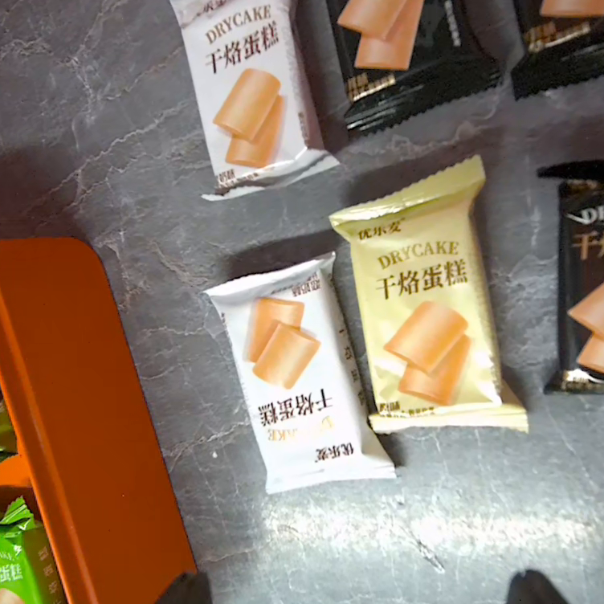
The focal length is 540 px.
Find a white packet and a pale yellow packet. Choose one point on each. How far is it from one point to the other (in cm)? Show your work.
White packet: at (320, 445), depth ≈ 20.4 cm
Pale yellow packet: at (422, 287), depth ≈ 18.4 cm
Offset across the image ≈ 6.5 cm
Depth offset = 20.4 - 18.4 = 2.0 cm
Distance = sqrt(offset across the image^2 + depth offset^2) = sqrt(6.5^2 + 2.0^2) = 6.8 cm
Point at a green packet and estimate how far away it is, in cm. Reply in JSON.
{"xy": [4, 545], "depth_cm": 25.6}
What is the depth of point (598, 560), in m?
0.192
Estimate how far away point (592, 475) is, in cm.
18.9
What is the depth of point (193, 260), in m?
0.229
